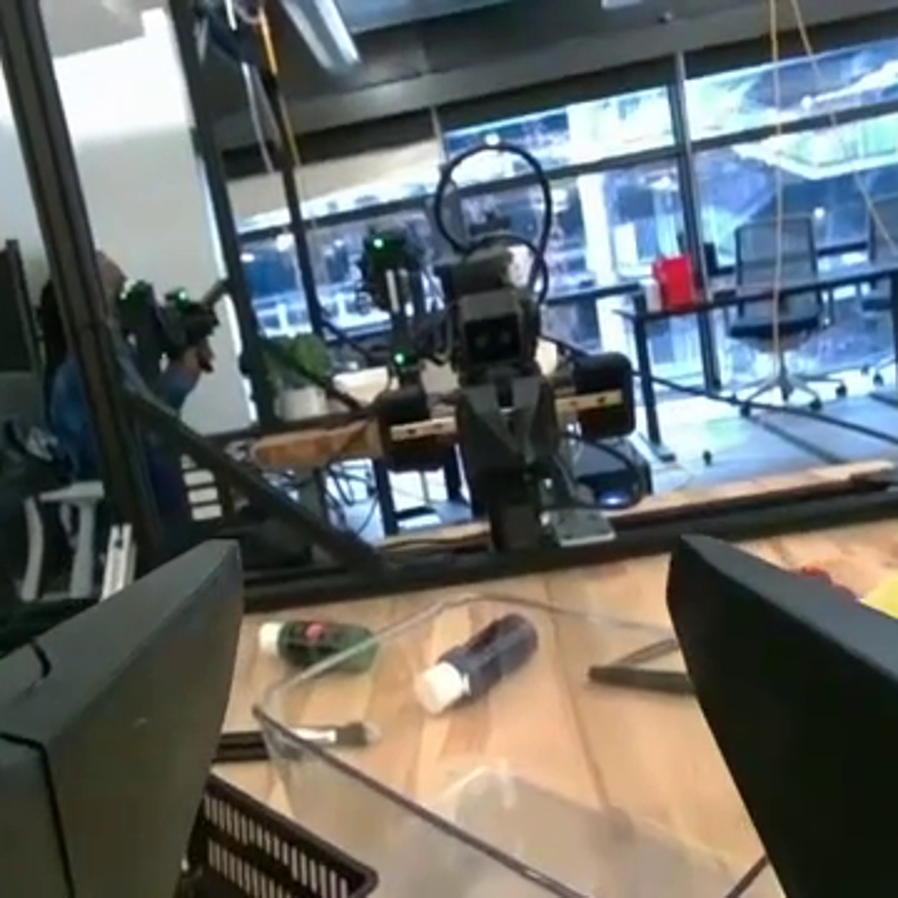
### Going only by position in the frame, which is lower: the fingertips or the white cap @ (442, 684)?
The white cap @ (442, 684).

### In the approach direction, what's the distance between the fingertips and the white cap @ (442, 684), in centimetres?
~34.6 centimetres.

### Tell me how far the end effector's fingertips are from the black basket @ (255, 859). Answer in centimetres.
~33.1 centimetres.

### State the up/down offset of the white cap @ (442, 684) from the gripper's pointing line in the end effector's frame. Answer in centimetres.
27.6 centimetres down.

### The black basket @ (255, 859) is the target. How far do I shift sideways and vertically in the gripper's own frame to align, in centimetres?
7.9 centimetres left, then 25.8 centimetres down.

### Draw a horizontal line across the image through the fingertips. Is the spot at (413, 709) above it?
No.

